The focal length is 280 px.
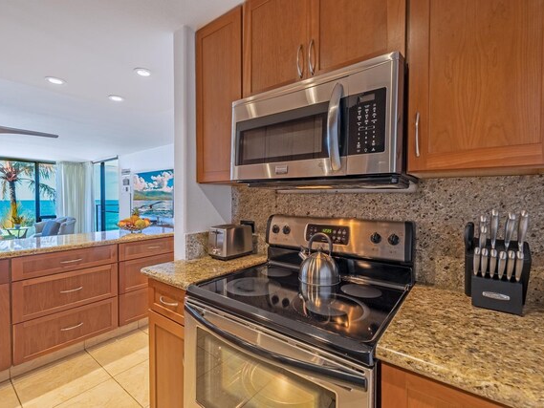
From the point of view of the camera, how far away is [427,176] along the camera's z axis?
1104 mm

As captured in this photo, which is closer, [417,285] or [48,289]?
[417,285]

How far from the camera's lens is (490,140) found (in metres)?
0.85

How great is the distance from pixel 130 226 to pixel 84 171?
19.6 feet

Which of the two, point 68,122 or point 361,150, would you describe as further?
point 68,122

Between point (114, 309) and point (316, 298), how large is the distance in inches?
87.2

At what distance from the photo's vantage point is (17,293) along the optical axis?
192 centimetres

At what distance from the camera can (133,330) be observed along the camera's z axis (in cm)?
269

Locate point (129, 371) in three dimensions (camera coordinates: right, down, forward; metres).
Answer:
(-1.06, 1.25, 2.06)

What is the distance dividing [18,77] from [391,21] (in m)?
2.62

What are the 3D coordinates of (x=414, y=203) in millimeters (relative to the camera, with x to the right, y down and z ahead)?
(632, -4, 1252)

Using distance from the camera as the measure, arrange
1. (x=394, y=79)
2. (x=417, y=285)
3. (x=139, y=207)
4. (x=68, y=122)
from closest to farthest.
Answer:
(x=394, y=79)
(x=417, y=285)
(x=68, y=122)
(x=139, y=207)

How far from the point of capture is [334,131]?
1.05 m

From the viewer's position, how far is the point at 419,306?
97cm

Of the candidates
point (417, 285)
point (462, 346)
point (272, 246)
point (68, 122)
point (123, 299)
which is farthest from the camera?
point (68, 122)

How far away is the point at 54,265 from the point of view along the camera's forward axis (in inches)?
82.9

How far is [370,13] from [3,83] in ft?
9.76

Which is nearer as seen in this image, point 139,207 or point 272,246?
point 272,246

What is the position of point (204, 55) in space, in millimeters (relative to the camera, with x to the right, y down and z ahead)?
(-391, -852, 1597)

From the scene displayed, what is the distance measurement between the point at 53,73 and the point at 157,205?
3.80 metres

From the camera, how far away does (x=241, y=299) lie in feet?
3.44

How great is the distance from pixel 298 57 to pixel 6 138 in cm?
532

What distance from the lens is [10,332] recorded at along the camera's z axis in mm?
1899
